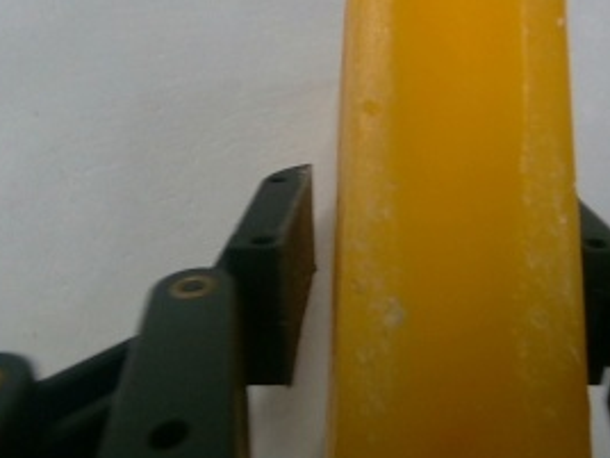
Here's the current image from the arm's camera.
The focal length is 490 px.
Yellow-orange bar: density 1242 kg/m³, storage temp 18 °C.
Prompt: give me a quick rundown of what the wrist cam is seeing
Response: A glossy yellow-orange bar or block stands between dark gripper jaws, with one jaw on the left and part of another at the right edge. The surface has some pale scuffs or specks along its sides. The background is a plain whitish surface.

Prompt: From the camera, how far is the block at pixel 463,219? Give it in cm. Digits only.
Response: 7.1

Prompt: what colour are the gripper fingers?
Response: Dark, nearly black

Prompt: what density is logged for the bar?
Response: The bar's logged density is 1242 kg/m³.

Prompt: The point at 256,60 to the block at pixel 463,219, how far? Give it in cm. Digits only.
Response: 8.5

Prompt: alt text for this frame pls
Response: A yellow-orange bar between the dark jaws of a gripper, over a plain whitish surface.

